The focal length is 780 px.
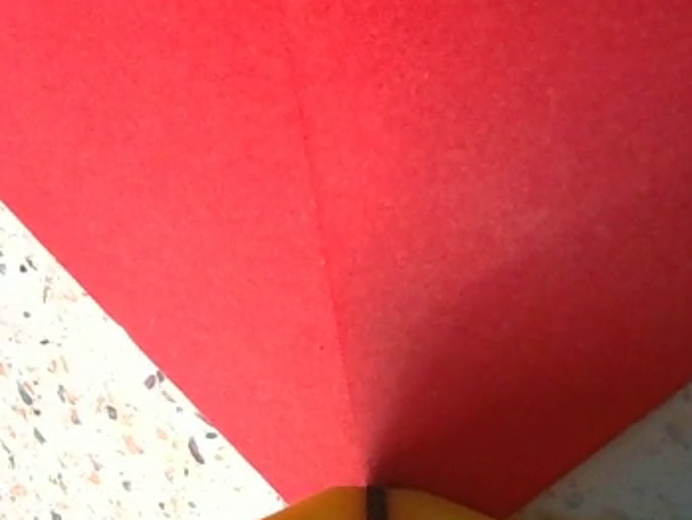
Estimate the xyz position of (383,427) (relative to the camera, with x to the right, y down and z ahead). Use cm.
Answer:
(0.4, 1.9, 9.0)

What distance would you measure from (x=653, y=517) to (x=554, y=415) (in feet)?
0.044

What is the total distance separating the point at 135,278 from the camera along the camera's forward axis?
4.16 inches

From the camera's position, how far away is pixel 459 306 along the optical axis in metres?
0.079

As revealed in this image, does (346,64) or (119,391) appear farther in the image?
(119,391)

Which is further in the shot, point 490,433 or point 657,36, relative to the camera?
point 490,433

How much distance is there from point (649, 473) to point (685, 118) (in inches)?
1.35

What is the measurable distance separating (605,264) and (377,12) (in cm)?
3.1

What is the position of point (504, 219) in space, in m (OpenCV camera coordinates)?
(0.015, -0.004, 0.073)

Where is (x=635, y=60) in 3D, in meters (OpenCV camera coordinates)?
(0.023, -0.016, 0.062)

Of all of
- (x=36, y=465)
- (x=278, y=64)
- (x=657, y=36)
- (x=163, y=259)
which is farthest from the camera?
(x=36, y=465)

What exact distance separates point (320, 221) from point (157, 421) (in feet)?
0.155

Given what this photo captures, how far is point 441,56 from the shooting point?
71 millimetres

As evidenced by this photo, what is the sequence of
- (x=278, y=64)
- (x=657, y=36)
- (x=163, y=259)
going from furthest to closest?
(x=163, y=259) > (x=278, y=64) > (x=657, y=36)

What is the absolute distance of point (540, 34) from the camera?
65mm

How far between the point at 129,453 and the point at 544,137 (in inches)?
3.29

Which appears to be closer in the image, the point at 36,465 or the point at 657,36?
the point at 657,36

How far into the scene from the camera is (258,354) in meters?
0.097

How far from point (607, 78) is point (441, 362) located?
0.034 metres

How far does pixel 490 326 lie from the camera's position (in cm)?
7.7

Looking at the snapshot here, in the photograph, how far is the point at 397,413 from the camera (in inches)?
3.46

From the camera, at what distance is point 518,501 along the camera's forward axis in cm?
8.3

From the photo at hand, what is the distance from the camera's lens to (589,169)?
0.220 feet
